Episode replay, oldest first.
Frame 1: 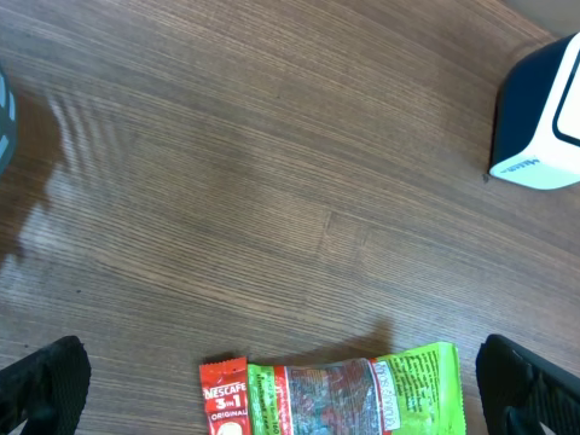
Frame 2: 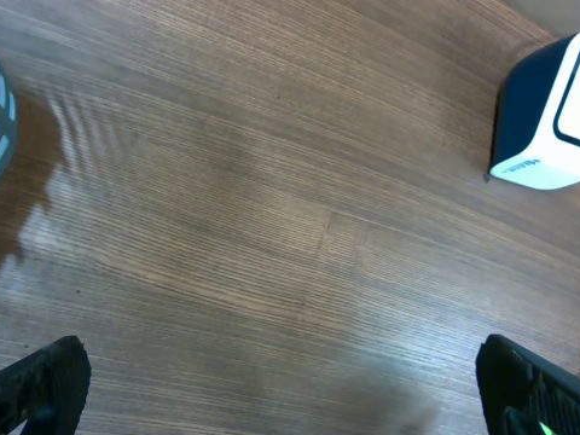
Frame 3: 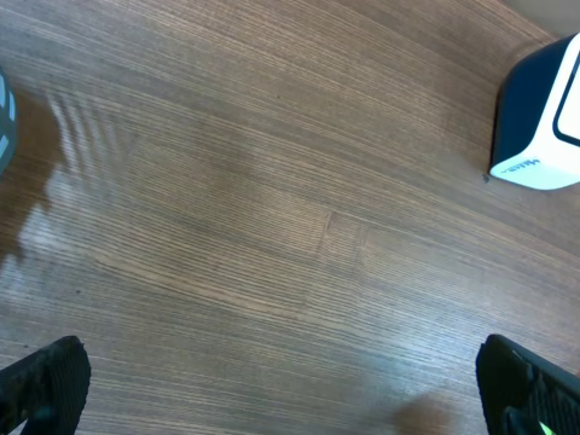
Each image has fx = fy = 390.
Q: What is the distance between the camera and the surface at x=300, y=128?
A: About 33.3 centimeters
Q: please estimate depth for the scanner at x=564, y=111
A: About 33.3 centimeters
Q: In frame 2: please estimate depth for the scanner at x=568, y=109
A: About 33.3 centimeters
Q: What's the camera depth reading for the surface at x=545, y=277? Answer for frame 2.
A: About 40.1 centimeters
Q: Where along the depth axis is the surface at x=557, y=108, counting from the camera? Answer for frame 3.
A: About 33.2 centimeters
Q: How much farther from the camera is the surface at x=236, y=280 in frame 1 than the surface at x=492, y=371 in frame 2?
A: 21.1 centimeters
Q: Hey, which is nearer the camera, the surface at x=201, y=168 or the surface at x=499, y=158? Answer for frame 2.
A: The surface at x=201, y=168
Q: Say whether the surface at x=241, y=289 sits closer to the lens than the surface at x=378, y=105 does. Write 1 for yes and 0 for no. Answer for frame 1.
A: 1
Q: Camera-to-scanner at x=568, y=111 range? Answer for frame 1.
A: About 33.3 centimeters
